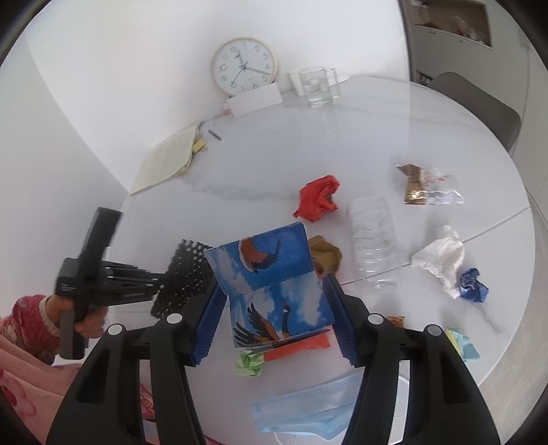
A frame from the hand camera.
the notebook @ (164, 161) z-depth	64.8 cm
the spot at (156, 237) observed depth	46.2 cm
direct distance the notebook @ (164, 161)–the clock @ (243, 65)	45.9 cm
the snack wrapper @ (425, 187) distance to camera	25.2 cm
the clock @ (243, 65) distance from lens	61.6 cm
deeper object, the spot at (186, 348) vs the green paper ball @ (250, 365)	the green paper ball @ (250, 365)
Distance (the spot at (386, 89), the green paper ball @ (250, 365))	85.3 cm
